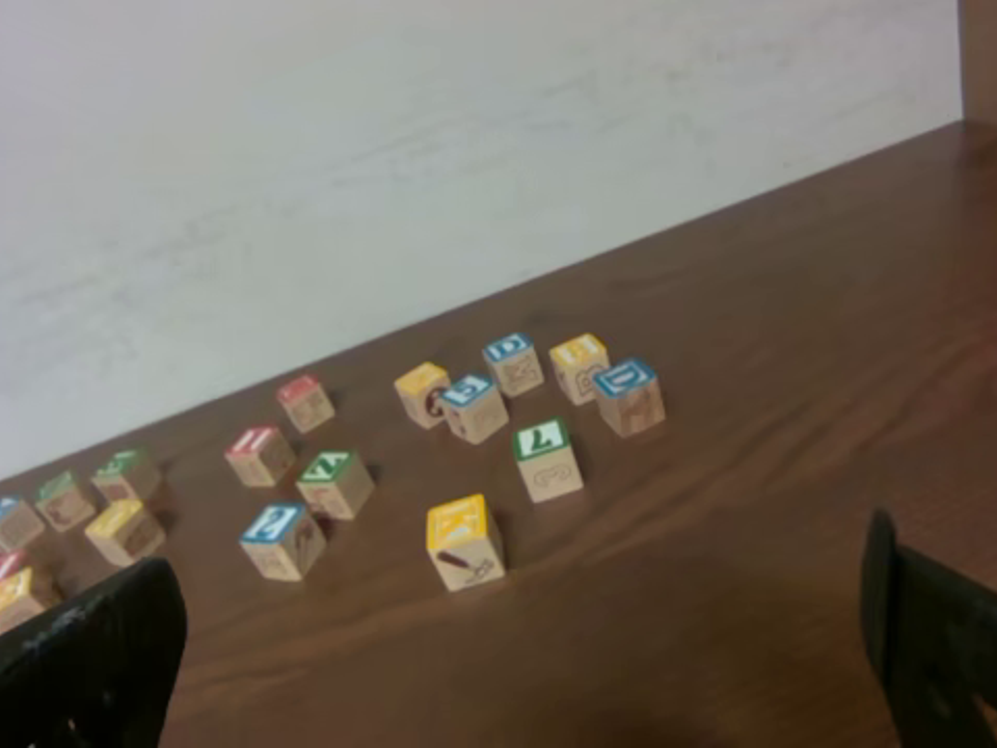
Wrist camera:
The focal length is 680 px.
- lateral correction for the blue-lettered wooden cube at (630,397) (cm; use signs: + is left): -7
- the blue-lettered wooden cube at (630,397) forward distance from tips along the gripper's pointing direction (cm): 27
